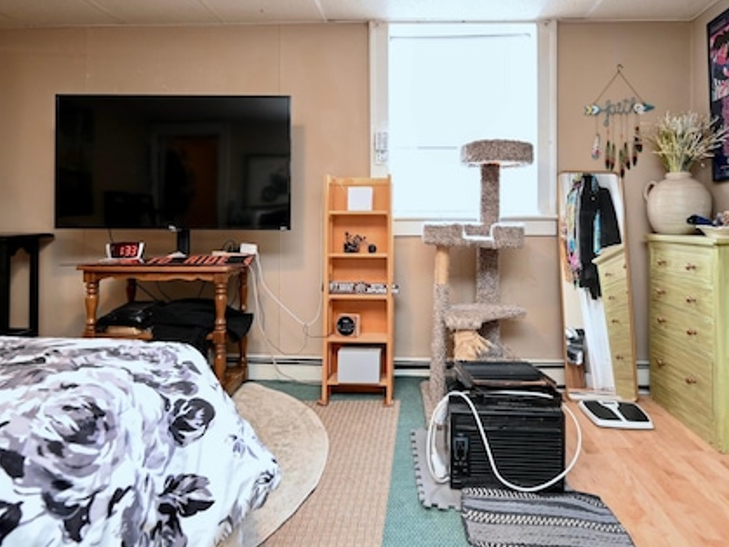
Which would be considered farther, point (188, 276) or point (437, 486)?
point (188, 276)

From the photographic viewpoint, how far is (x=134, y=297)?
9.44 ft

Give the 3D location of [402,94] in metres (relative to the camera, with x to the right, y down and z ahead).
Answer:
(0.25, -1.10, 2.79)

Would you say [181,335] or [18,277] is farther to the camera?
[18,277]

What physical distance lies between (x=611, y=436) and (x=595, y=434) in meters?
0.07

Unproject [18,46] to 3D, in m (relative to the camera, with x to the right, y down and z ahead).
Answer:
(-2.10, -1.39, 2.96)

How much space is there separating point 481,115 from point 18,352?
8.27 feet

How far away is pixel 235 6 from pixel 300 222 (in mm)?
1243

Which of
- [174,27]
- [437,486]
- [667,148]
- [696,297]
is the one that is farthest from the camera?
[174,27]

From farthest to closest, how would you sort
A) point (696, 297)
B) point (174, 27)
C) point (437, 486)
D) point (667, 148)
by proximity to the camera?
point (174, 27) > point (667, 148) > point (696, 297) > point (437, 486)

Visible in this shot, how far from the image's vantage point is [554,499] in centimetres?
154

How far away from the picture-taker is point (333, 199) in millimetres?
2670

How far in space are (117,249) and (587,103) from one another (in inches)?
110

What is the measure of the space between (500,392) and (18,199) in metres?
3.10

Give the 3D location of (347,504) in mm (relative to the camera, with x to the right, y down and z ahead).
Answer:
(-51, 783, 1572)

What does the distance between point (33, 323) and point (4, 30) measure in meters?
1.80

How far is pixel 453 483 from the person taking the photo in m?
1.63

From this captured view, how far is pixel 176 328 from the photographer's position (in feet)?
7.94

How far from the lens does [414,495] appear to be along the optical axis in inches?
63.6

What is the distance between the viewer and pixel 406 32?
9.06 ft

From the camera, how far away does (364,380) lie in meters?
2.51

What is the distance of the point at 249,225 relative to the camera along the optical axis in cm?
259
